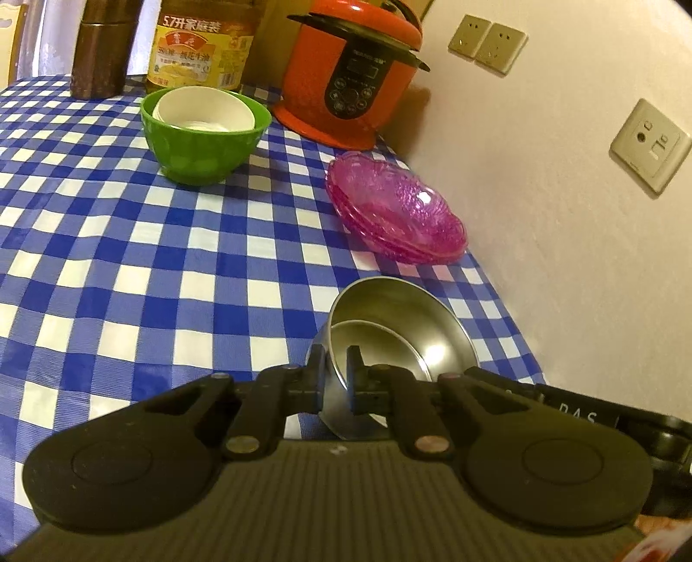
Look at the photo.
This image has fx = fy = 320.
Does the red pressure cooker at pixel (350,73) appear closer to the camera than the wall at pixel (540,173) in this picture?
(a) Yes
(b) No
b

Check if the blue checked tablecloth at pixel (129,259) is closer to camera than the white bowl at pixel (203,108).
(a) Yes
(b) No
a

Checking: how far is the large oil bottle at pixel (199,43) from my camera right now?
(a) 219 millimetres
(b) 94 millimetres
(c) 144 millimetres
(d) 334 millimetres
d

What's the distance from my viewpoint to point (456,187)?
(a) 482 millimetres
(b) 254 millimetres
a

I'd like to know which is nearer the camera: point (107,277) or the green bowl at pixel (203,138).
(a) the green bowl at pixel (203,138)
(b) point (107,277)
b

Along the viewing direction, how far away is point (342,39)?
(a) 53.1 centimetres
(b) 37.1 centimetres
b

